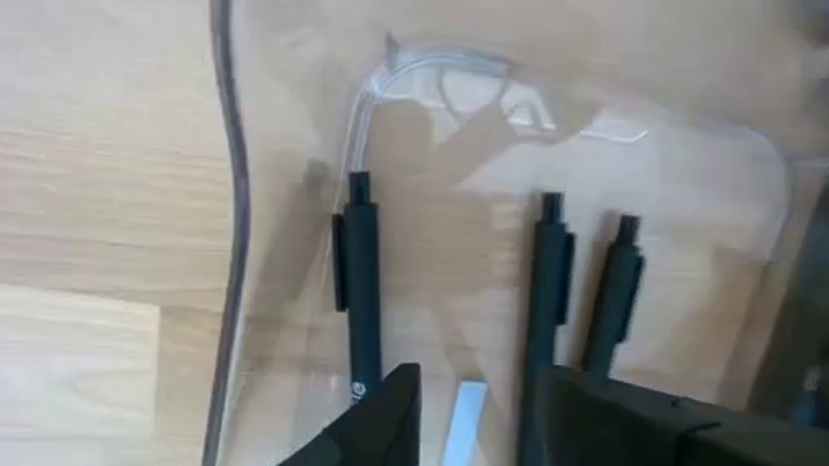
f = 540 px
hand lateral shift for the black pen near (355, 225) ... Left 35 mm
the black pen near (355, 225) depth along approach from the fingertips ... 59 mm
